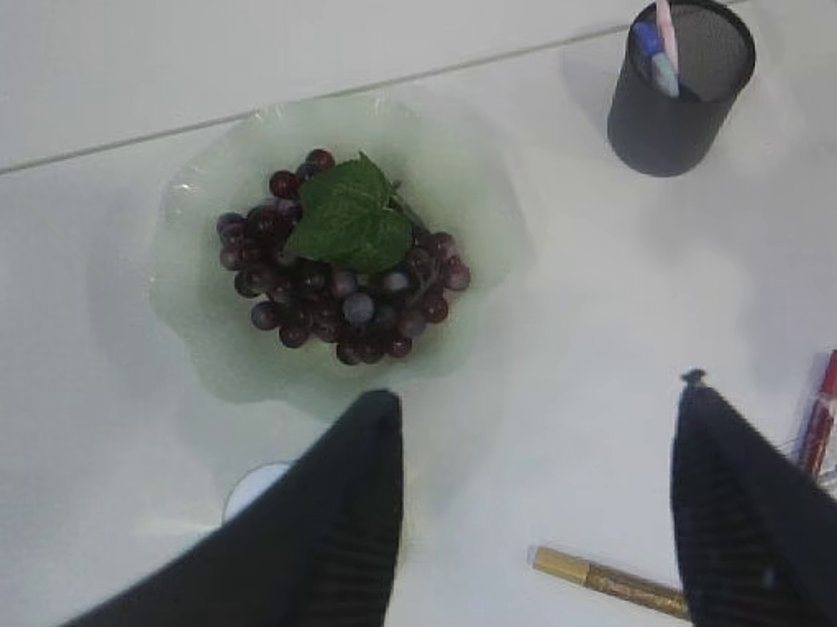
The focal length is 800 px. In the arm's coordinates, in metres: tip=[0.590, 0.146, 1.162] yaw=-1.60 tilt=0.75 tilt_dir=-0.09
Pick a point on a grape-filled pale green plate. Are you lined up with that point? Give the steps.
Grape-filled pale green plate: at (430, 145)
Where the gripper would land if lowered straight down: (494, 534)
Offset right in the image ≈ -0.049 m
Offset up in the image ≈ 0.247 m
Image right, in the arm's axes = (cos(yaw), sin(yaw)) = (cos(-1.60), sin(-1.60)) = (-0.029, -1.000)
Image up, in the arm's axes = (-sin(yaw), cos(yaw)) = (1.000, -0.029)
Move = offset right · image right + offset up · image up = -0.049 · (-0.029, -1.000) + 0.247 · (1.000, -0.029) = (0.248, 0.042) m
Goal = tip + move = (0.590, 0.146) + (0.248, 0.042) = (0.838, 0.188) m
Length of the move = √(0.248² + 0.042²) = 0.252 m
Lined up (within 0.02 m)? 0.252 ≥ 0.02, so no
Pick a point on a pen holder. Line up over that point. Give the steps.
Pen holder: at (660, 133)
Where the gripper would land if lowered straight down: (494, 534)
Offset right in the image ≈ 0.104 m
Offset up in the image ≈ 0.248 m
Image right, in the arm's axes = (cos(yaw), sin(yaw)) = (cos(-1.60), sin(-1.60)) = (-0.029, -1.000)
Image up, in the arm's axes = (-sin(yaw), cos(yaw)) = (1.000, -0.029)
Move = offset right · image right + offset up · image up = 0.104 · (-0.029, -1.000) + 0.248 · (1.000, -0.029) = (0.245, -0.111) m
Goal = tip + move = (0.590, 0.146) + (0.245, -0.111) = (0.835, 0.035) m
Length of the move = √(0.245² + (-0.111)²) = 0.269 m
Already lined up (within 0.02 m)? 0.269 ≥ 0.02, so no
